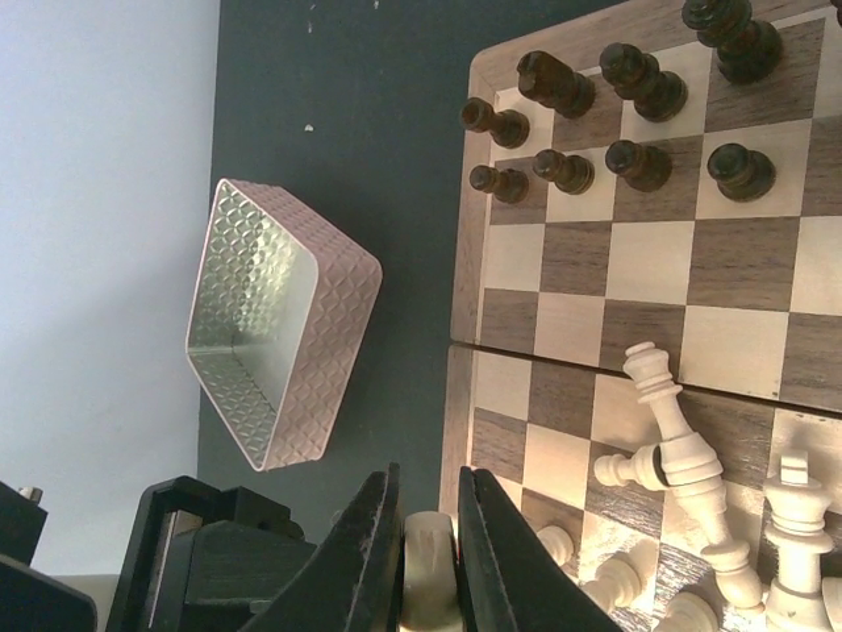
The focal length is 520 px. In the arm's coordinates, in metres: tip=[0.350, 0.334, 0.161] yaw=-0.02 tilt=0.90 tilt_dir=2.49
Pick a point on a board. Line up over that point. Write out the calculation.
Board: at (569, 277)
Going straight down, the gripper lands at: (668, 420)
Gap right in the image ≈ -0.044 m
Gap up in the image ≈ 0.053 m
Image right, in the arm's axes = (cos(yaw), sin(yaw)) = (cos(-0.02), sin(-0.02)) = (1.000, -0.020)
Image up, in the arm's axes = (-sin(yaw), cos(yaw)) = (0.020, 1.000)
Move = gap right * image right + gap up * image up = -0.044 * (1.000, -0.020) + 0.053 * (0.020, 1.000) = (-0.043, 0.054) m
Target = tip + move = (0.350, 0.334) + (-0.043, 0.054) = (0.307, 0.388) m
Length of the move = sqrt((-0.043)^2 + 0.054^2) = 0.069 m
Lined up to begin with (within 0.02 m)? 0.069 >= 0.02, so no
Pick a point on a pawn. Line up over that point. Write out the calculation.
Pawn: at (743, 171)
Going straight down, the gripper lands at: (668, 420)
Gap right in the image ≈ 0.027 m
Gap up in the image ≈ 0.077 m
Image right, in the arm's axes = (cos(yaw), sin(yaw)) = (cos(-0.02), sin(-0.02)) = (1.000, -0.020)
Image up, in the arm's axes = (-sin(yaw), cos(yaw)) = (0.020, 1.000)
Move = gap right * image right + gap up * image up = 0.027 * (1.000, -0.020) + 0.077 * (0.020, 1.000) = (0.029, 0.076) m
Target = tip + move = (0.350, 0.334) + (0.029, 0.076) = (0.379, 0.410) m
Length of the move = sqrt(0.029^2 + 0.076^2) = 0.081 m
Lined up to begin with (within 0.02 m)? 0.081 >= 0.02, so no
